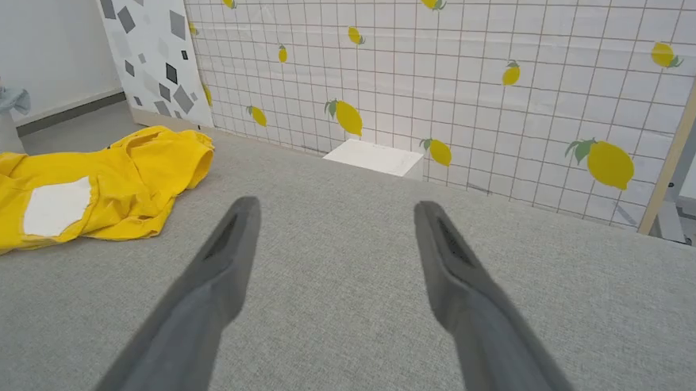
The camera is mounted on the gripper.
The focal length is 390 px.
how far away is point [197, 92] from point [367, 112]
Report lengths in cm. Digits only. 66.9
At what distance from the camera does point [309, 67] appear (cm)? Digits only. 101.9
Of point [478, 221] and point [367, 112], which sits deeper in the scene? point [367, 112]
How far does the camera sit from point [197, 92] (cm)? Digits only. 131.0
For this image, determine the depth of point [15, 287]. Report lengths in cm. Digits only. 30.7
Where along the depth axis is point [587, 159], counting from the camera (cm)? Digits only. 78.9
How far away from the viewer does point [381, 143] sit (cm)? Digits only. 102.4
